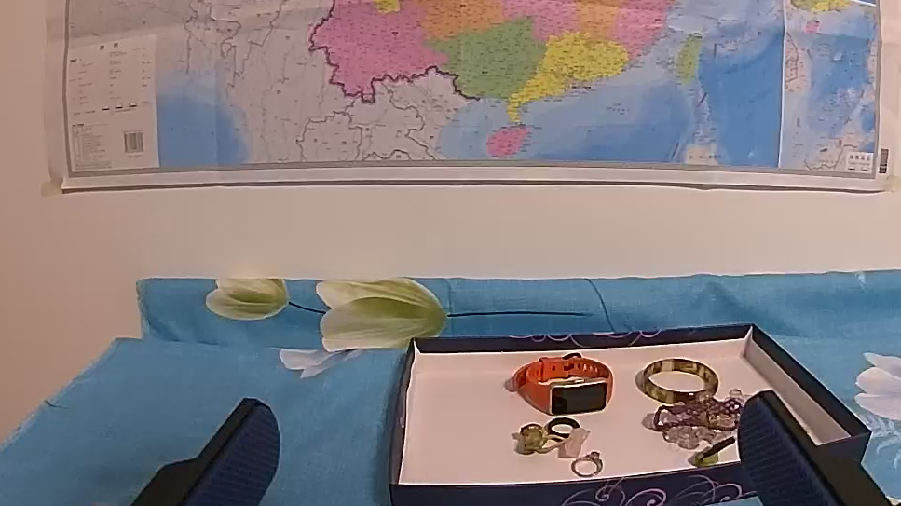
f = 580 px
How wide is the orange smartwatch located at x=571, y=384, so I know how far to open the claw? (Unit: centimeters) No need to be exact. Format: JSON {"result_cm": 7}
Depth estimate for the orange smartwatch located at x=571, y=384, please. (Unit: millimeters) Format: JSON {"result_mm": 393}
